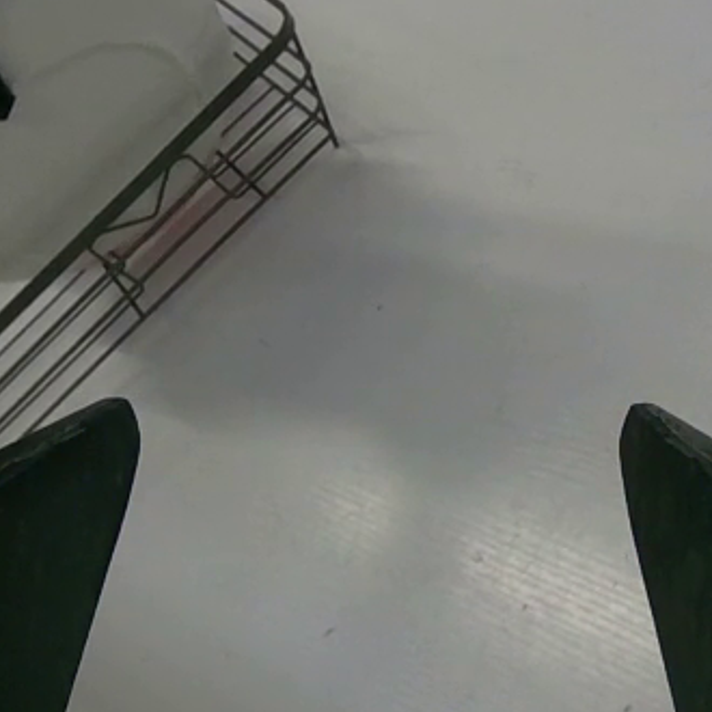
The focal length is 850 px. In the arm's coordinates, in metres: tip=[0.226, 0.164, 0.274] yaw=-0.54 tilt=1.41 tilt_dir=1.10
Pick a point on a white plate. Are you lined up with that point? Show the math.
White plate: at (108, 44)
Spot straight below the gripper: (652, 646)
Offset right in the image ≈ -0.186 m
Offset up in the image ≈ 0.256 m
Image right, in the arm's axes = (cos(yaw), sin(yaw)) = (cos(-0.54), sin(-0.54)) = (0.858, -0.514)
Image up, in the arm's axes = (-sin(yaw), cos(yaw)) = (0.514, 0.858)
Move = offset right · image right + offset up · image up = -0.186 · (0.858, -0.514) + 0.256 · (0.514, 0.858) = (-0.028, 0.315) m
New position = tip + move = (0.226, 0.164) + (-0.028, 0.315) = (0.198, 0.479) m
Distance to move = √((-0.028)² + 0.315²) = 0.316 m
Lined up (within 0.02 m)? 0.316 ≥ 0.02, so no
